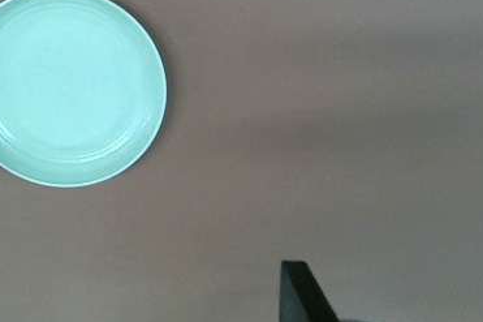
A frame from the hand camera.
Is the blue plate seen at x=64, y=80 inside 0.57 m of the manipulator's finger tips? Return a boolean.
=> true
